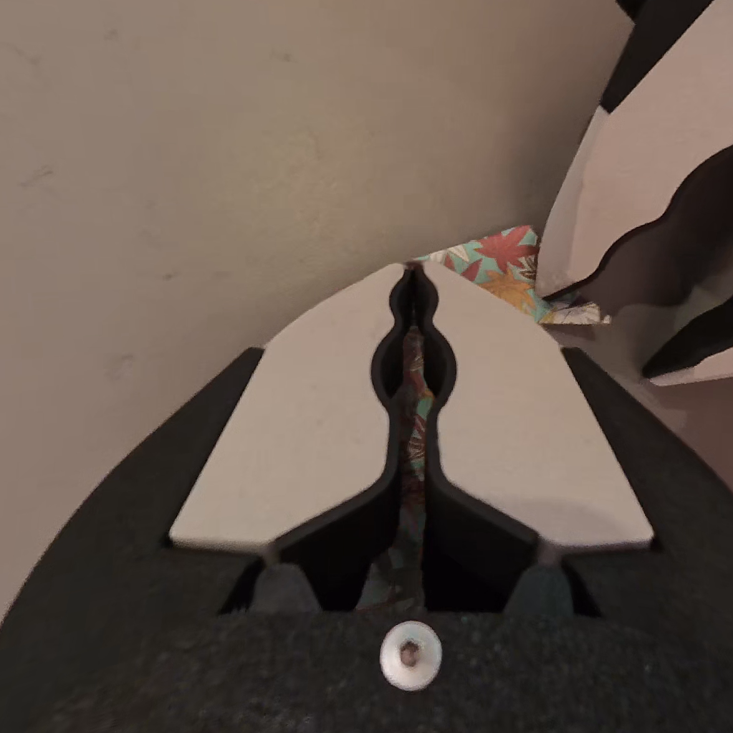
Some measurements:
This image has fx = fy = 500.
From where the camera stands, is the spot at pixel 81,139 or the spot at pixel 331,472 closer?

The spot at pixel 331,472

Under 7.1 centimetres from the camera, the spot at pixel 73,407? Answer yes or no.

No

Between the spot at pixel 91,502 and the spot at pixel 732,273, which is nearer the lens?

The spot at pixel 91,502

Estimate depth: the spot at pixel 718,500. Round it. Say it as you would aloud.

Seven centimetres

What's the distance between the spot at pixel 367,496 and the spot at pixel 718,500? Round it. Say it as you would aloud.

Five centimetres

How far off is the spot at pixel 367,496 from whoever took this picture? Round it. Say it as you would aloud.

Seven centimetres

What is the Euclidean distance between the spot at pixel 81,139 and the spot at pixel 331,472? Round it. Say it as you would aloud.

Thirteen centimetres

